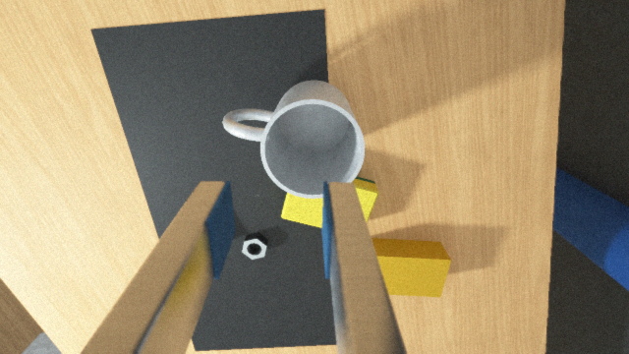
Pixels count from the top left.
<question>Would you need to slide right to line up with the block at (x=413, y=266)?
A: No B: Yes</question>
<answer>B</answer>
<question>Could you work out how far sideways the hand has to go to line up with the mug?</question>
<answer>0.4in to the right</answer>
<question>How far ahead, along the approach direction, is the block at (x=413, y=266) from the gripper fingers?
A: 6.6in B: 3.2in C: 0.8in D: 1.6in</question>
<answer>A</answer>
